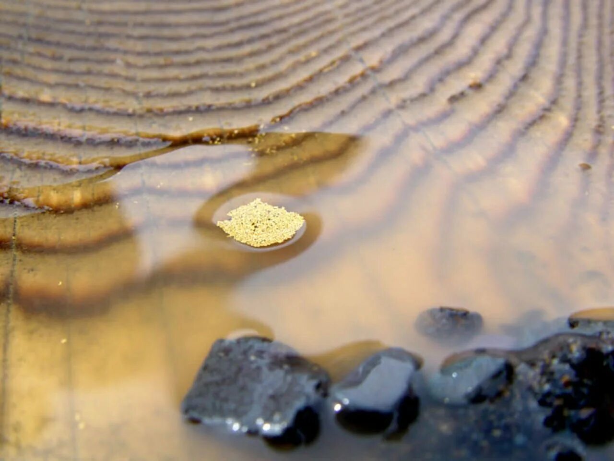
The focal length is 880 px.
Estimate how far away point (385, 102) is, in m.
0.099
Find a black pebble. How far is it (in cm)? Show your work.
Position in the image: (258, 391)
Edges: (194, 380), (321, 401)
Size in pixels = √((321 - 194)² + (401 - 380)²) = 129 px
Actual size ≈ 1.0 cm
Depth = focal length × actual size / size in pixels = 880 × 1.0 / 129 = 6.8 cm
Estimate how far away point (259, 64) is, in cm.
10.5
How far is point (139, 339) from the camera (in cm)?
7.7
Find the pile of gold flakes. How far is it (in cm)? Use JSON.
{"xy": [261, 224], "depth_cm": 8.6}
